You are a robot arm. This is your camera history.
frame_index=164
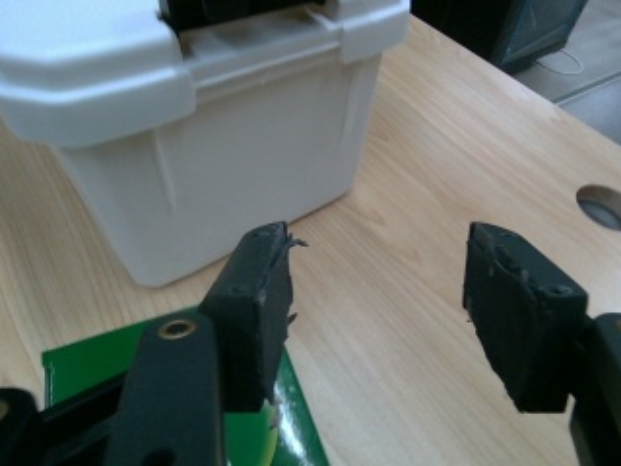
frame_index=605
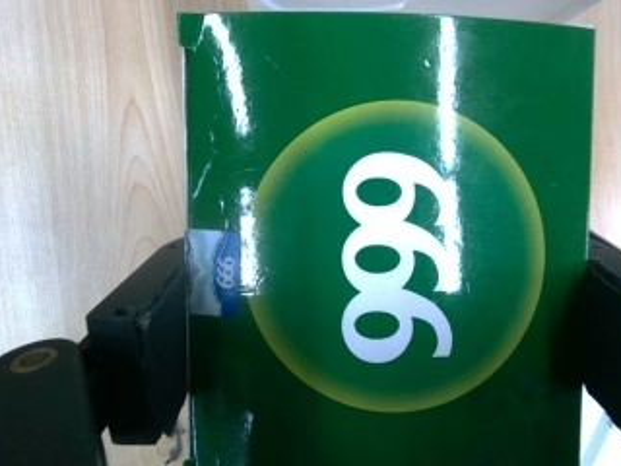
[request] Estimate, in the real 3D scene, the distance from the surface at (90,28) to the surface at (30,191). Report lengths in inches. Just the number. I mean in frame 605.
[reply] 3.7
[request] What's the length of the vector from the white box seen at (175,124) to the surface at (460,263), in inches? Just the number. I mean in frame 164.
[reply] 7.4
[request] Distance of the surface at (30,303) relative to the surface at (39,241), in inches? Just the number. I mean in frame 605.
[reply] 1.3
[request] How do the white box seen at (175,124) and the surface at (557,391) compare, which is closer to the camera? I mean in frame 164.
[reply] surface at (557,391)
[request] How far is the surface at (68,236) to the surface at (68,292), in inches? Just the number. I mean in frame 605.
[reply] 1.2
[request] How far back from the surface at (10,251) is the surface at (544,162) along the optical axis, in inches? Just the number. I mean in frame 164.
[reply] 3.0
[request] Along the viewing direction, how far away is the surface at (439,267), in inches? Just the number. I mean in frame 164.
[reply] 10.4
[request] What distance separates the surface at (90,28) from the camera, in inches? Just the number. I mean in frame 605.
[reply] 9.3
